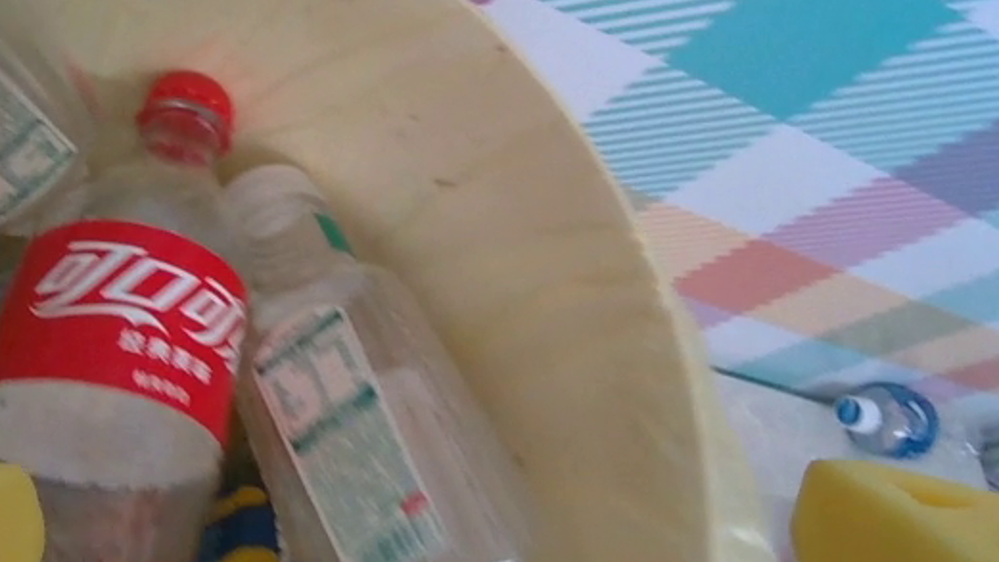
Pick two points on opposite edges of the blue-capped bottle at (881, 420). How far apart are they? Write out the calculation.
Actual size ≈ 9.5 cm
Endpoints: (838, 420), (938, 420)
Apparent size = 938 - 838 = 100 px
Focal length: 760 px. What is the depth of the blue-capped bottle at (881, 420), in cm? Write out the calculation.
Distance from the camera = focal length · actual size / apparent size = 760 · 9.5 / 100 = 72.2 cm
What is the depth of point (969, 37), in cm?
32.7
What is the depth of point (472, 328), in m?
0.253
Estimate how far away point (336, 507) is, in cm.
18.2
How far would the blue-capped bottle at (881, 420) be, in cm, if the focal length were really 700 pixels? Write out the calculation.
Distance from the camera = focal length · actual size / apparent size = 700 · 9.5 / 100 = 66.5 cm
